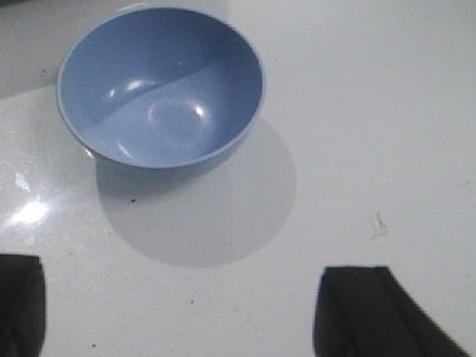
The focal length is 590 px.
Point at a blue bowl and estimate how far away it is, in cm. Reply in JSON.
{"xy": [160, 86], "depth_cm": 43.8}
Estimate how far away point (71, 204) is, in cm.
39.7
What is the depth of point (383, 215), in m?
0.39
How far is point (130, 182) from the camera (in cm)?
40.5
